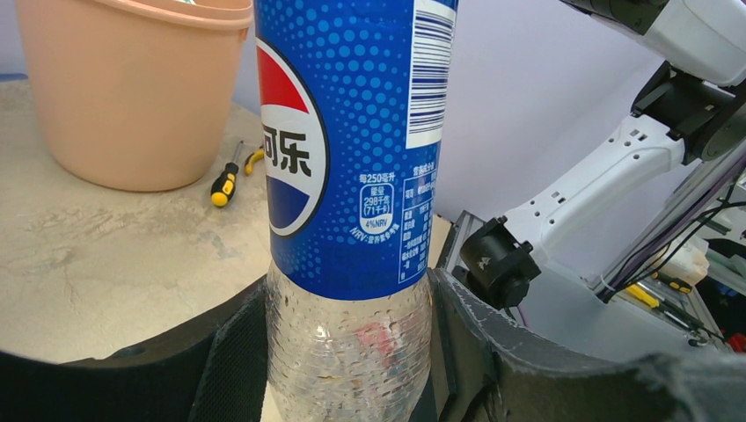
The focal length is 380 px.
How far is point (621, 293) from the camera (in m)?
0.76
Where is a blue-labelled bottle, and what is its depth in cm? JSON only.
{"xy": [353, 56], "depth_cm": 7.9}
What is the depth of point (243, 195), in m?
0.57
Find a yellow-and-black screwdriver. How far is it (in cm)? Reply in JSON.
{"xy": [223, 185], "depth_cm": 52.7}
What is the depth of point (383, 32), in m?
0.08
